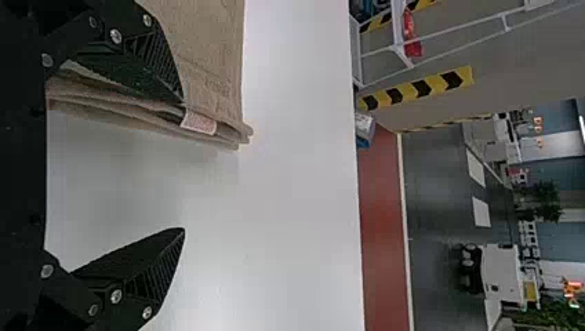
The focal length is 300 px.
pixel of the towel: (207, 62)
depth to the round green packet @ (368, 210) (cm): can't see any round green packet
